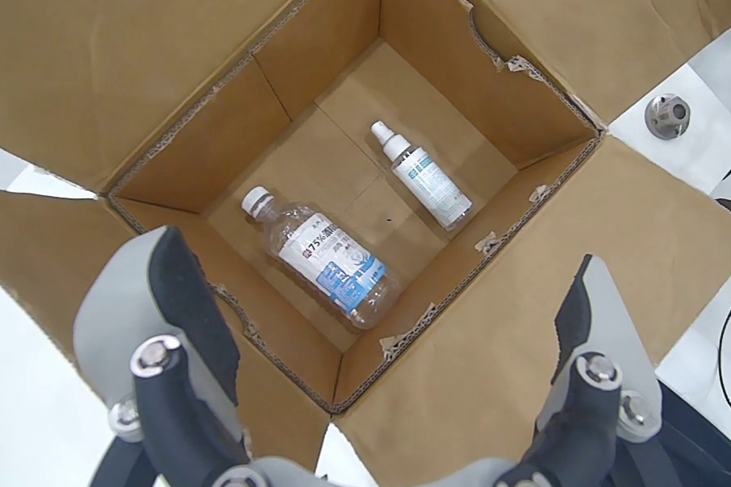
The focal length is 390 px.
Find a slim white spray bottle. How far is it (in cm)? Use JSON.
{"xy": [423, 179], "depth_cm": 40.1}
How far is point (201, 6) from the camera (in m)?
0.24
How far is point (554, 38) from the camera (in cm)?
28.0
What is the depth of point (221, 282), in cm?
30.9
